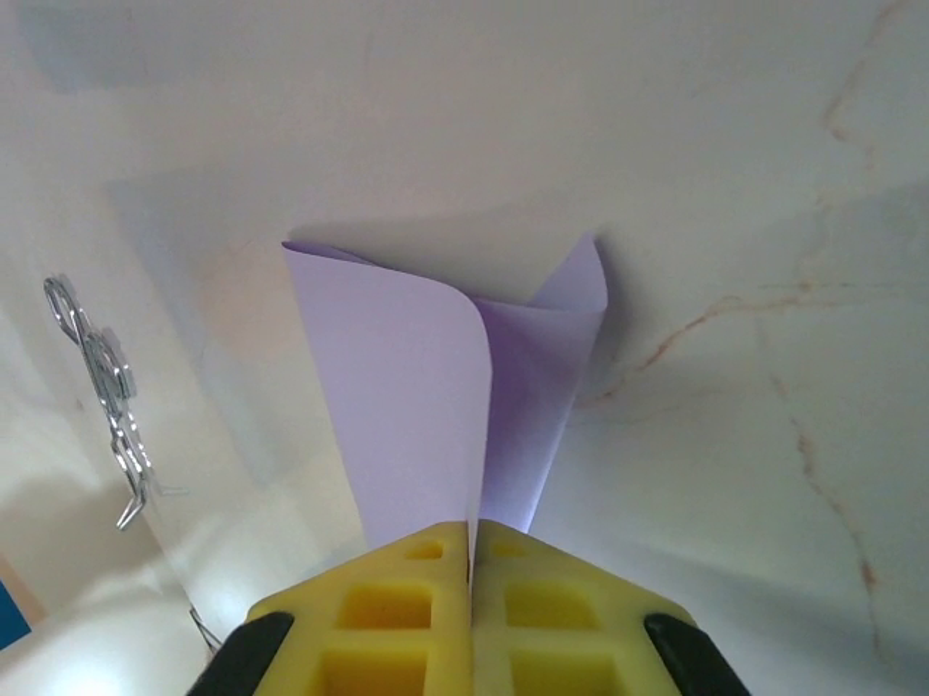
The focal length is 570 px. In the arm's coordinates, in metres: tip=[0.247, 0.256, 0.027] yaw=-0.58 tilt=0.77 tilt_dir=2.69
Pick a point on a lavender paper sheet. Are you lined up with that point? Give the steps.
Lavender paper sheet: pixel (450, 387)
Spot straight below the gripper: (527, 501)
Error right in the image ≈ -0.019 m
Error up in the image ≈ 0.016 m
Image right, in the arm's axes = (cos(yaw), sin(yaw)) = (cos(-0.58), sin(-0.58)) = (0.836, -0.548)
Image up, in the arm's axes = (-sin(yaw), cos(yaw)) = (0.548, 0.836)
Move = error right · image right + error up · image up = -0.019 · (0.836, -0.548) + 0.016 · (0.548, 0.836) = (-0.007, 0.024) m
Goal = tip + move = (0.247, 0.256) + (-0.007, 0.024) = (0.240, 0.280) m
Distance to move = √((-0.007)² + 0.024²) = 0.025 m
Lined up (within 0.02 m)? 0.025 ≥ 0.02, so no
